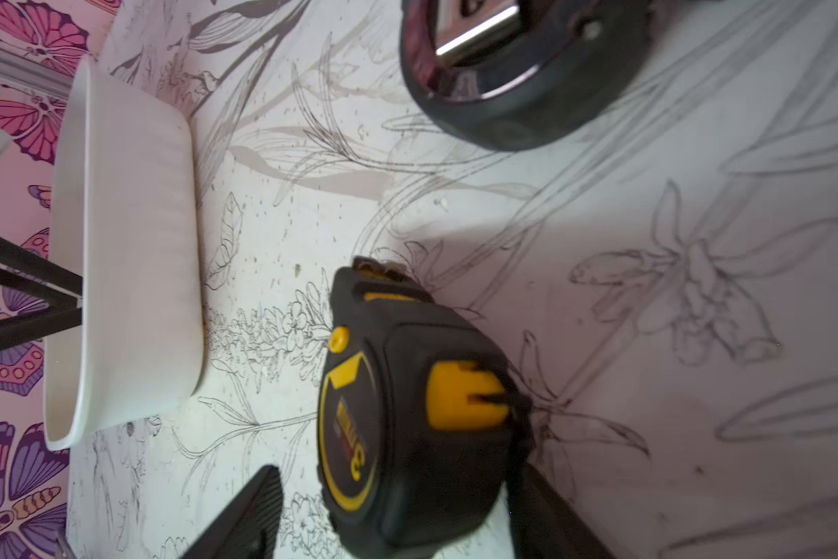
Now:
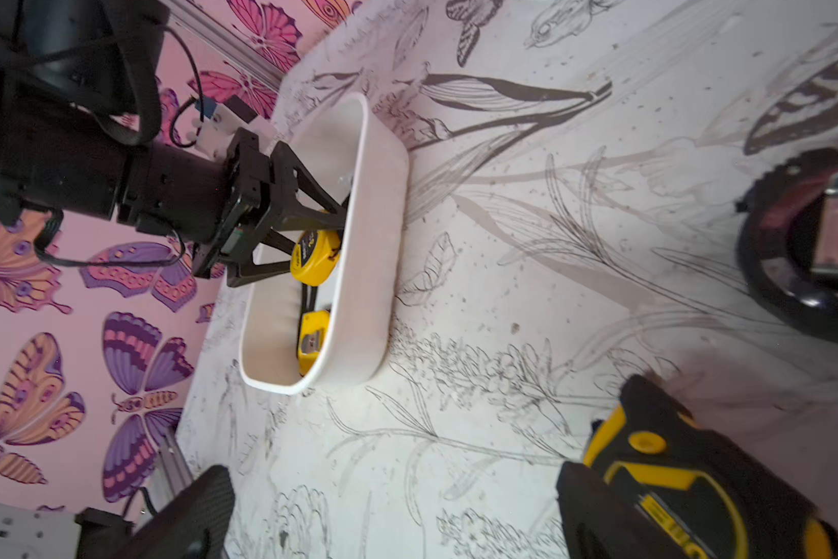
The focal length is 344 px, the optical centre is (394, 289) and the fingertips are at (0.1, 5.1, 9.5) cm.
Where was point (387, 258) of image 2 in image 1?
[178, 244]
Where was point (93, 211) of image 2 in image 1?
out of view
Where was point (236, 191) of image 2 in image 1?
out of view
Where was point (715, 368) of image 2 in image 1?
[449, 230]
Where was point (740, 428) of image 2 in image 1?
[480, 288]
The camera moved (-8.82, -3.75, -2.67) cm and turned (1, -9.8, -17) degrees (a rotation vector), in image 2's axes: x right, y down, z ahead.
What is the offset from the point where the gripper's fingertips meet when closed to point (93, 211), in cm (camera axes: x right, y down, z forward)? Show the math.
In image 1: out of view, so can't triangulate
Estimated depth ≈ 20.1 cm
Right of the camera ≈ -17.6 cm
Down from the camera ≈ -4.3 cm
From the fingertips = (right, down, depth) − fingertips = (-17.6, -4.3, 20.1) − (0.1, 5.1, 9.5) = (-17.7, -9.4, 10.6) cm
Would closing now pinch that exact spot? no
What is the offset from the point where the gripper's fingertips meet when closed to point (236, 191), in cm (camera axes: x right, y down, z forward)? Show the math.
In image 1: out of view, so can't triangulate
Estimated depth ≈ 21.6 cm
Right of the camera ≈ -9.9 cm
Down from the camera ≈ -5.7 cm
From the fingertips = (right, down, depth) − fingertips = (-9.9, -5.7, 21.6) − (0.1, 5.1, 9.5) = (-10.0, -10.8, 12.1) cm
Would closing now pinch that exact spot? no
